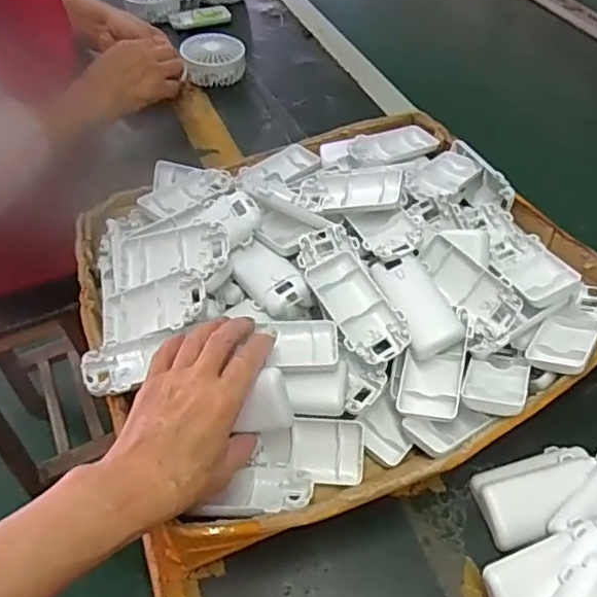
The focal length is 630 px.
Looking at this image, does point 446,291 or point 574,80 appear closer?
point 446,291

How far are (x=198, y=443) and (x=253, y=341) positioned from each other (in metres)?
0.085

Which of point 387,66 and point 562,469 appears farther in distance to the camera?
point 387,66

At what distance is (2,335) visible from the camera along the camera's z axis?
2.863 ft

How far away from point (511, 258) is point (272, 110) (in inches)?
16.66

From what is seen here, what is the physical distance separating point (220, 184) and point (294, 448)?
11.67 inches

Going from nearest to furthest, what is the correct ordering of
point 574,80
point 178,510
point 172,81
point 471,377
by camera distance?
point 178,510 → point 471,377 → point 172,81 → point 574,80

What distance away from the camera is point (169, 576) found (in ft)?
1.422

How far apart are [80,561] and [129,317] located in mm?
216

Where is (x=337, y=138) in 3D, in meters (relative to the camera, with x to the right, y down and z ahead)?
(0.043, -0.178, 0.692)

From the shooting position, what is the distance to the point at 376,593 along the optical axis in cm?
42.2

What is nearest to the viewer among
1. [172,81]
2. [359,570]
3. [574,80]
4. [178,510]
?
[178,510]

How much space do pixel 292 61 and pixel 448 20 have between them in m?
0.863

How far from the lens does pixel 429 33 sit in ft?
5.274

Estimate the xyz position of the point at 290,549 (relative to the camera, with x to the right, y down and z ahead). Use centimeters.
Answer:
(-0.5, 17.2, 44.6)

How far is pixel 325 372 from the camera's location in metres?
0.462

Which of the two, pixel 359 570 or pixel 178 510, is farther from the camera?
pixel 359 570

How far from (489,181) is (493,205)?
0.034 metres

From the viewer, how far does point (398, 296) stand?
0.492m

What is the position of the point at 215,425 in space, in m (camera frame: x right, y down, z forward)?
(-0.051, 0.078, 0.399)

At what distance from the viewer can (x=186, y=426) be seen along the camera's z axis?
394 millimetres

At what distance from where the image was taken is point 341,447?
0.471 m

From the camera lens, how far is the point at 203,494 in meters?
0.391
